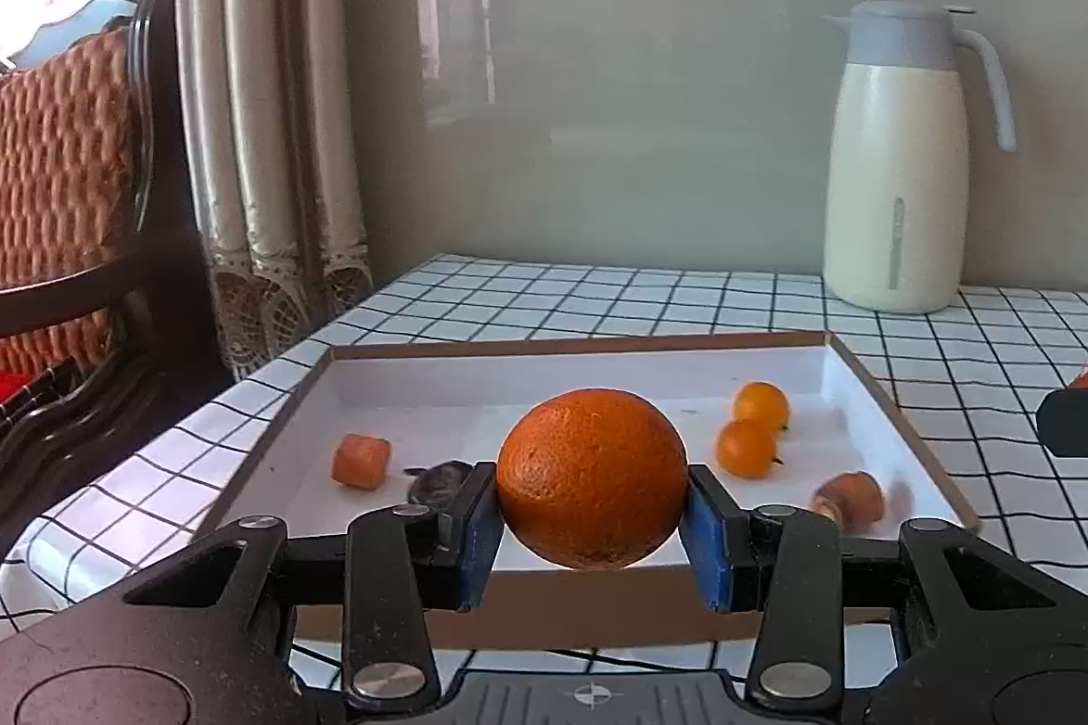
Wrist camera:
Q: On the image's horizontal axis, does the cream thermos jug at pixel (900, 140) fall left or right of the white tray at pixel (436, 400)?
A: Right
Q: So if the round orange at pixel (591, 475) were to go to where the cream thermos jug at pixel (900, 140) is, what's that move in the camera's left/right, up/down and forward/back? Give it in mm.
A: 255 mm right, 173 mm up, 398 mm forward
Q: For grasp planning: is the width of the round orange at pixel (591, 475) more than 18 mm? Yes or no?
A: Yes
